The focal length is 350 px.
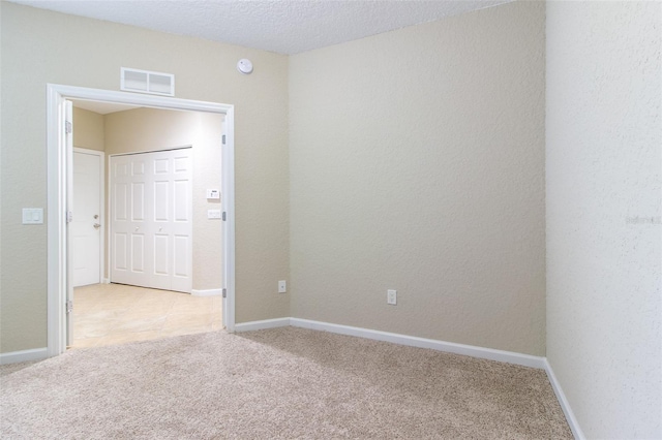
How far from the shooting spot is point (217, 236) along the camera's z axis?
4.76 metres

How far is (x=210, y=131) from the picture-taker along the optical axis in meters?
4.73

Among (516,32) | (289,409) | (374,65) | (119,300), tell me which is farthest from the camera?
(119,300)

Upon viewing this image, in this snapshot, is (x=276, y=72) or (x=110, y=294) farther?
(x=110, y=294)

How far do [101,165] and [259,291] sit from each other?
4.01m

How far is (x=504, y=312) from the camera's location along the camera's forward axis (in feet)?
8.23

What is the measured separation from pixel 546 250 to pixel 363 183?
146 centimetres

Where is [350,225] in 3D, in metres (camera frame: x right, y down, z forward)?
(0.17, 0.05, 3.11)

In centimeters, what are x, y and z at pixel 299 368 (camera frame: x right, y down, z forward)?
(-22, 103, 242)

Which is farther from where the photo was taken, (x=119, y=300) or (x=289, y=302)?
(x=119, y=300)

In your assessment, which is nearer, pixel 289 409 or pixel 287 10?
pixel 289 409

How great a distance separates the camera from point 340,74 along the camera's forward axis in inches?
123

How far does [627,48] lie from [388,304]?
2.28 metres

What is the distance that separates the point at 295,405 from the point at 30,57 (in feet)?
10.0

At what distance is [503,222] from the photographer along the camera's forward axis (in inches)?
98.8

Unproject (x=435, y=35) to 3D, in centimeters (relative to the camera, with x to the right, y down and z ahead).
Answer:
(82, -145, 273)

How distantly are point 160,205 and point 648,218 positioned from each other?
530 centimetres

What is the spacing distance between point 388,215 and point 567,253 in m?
1.35

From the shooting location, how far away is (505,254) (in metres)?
2.51

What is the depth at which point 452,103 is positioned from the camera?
2678mm

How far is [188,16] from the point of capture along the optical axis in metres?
2.68

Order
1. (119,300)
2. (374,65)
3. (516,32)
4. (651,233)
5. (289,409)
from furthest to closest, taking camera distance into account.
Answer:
(119,300) → (374,65) → (516,32) → (289,409) → (651,233)

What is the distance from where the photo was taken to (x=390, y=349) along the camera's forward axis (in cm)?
276
